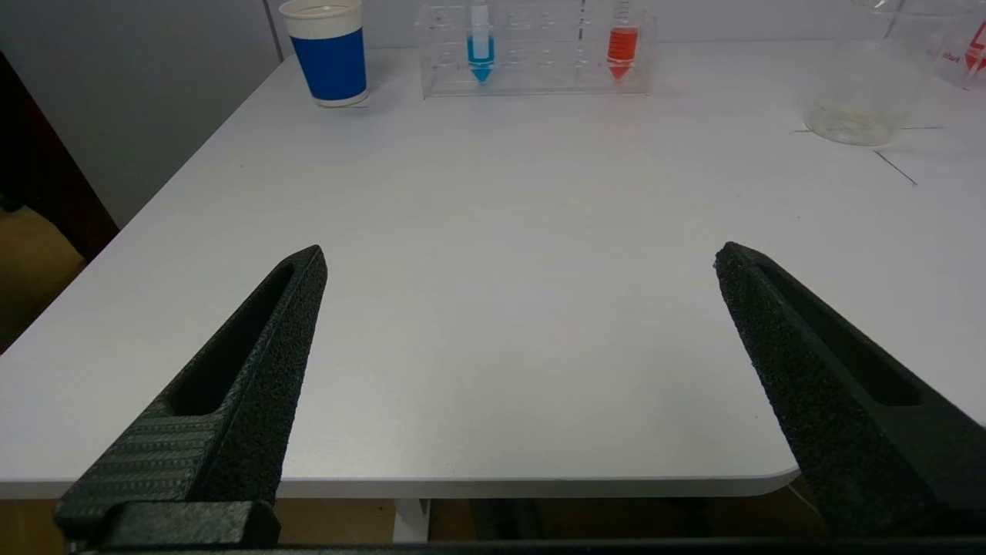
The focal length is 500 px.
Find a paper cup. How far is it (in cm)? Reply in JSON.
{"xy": [333, 72], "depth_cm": 49.2}
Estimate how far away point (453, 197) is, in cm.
38.3
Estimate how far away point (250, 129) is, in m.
0.486
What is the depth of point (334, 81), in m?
0.500
